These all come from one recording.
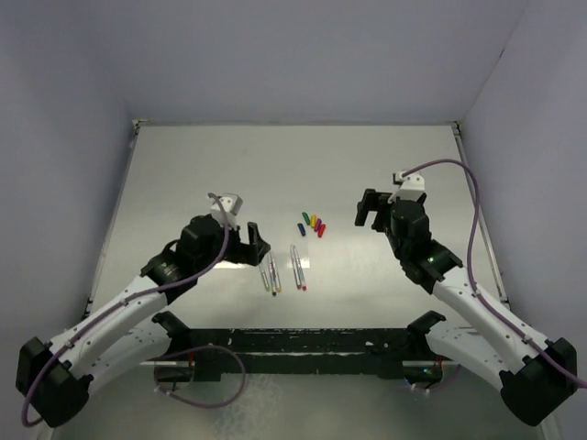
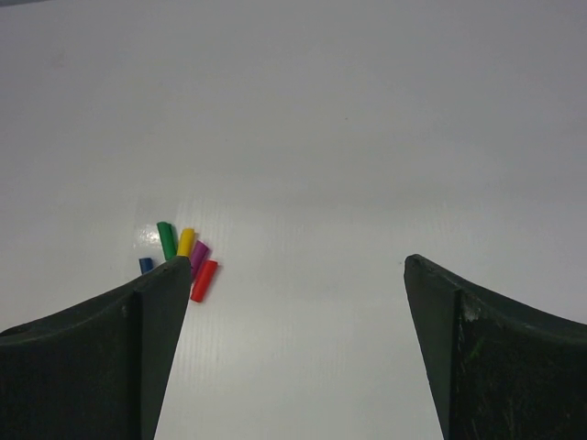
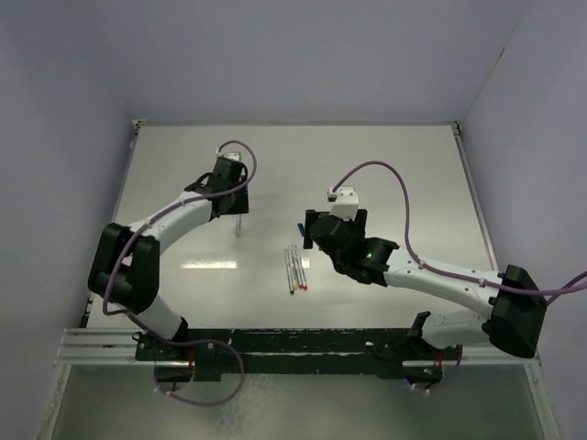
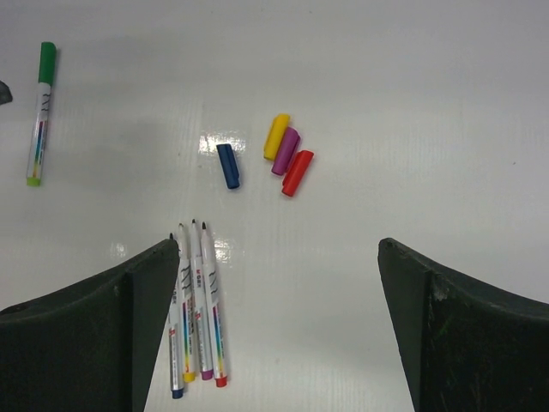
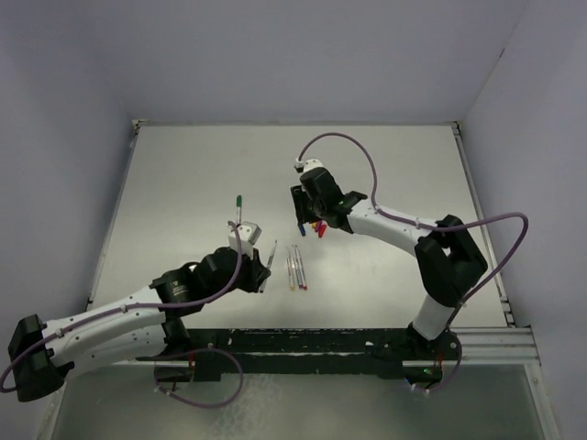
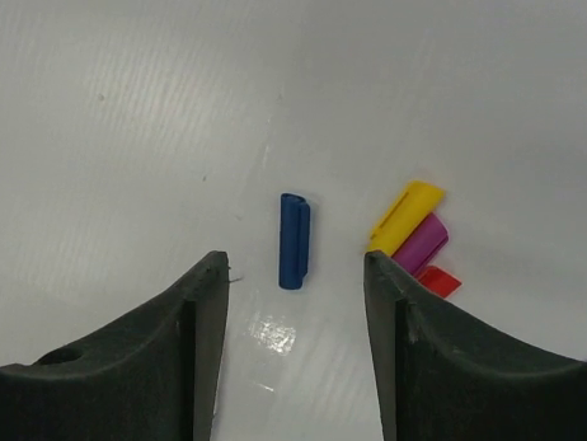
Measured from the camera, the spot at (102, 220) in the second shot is 39.0 cm away.
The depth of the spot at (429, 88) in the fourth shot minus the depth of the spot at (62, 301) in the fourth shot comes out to 21.4 cm.
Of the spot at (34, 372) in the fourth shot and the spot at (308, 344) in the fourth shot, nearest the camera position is the spot at (34, 372) in the fourth shot.
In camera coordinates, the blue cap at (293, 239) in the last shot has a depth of 21.9 cm.
